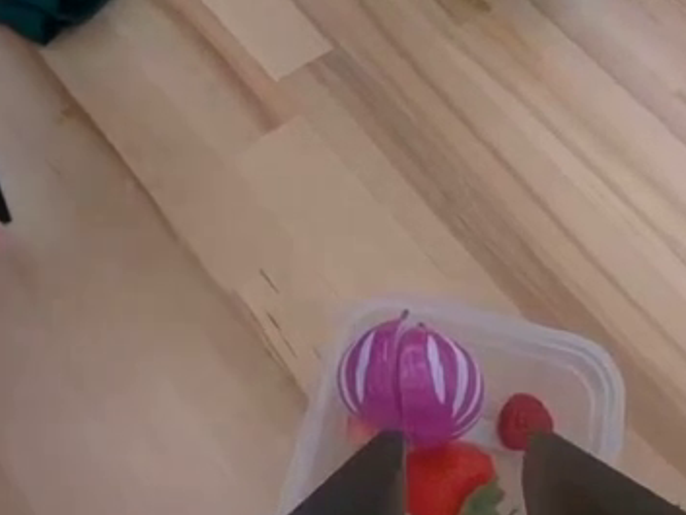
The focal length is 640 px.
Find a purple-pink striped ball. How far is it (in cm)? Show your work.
Location: (409, 377)
Endpoints: (350, 345), (475, 425)
Apparent span = √((475 − 350)² + (425 − 345)²) = 148 px
Physical span ≈ 5.5 cm
Distance = focal length × physical span ÷ apparent span = 640 × 5.5 ÷ 148 = 23.8 cm
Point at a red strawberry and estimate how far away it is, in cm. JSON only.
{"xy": [447, 482], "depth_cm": 25.8}
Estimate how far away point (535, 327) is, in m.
0.266
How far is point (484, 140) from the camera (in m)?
0.355
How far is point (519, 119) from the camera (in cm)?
36.1
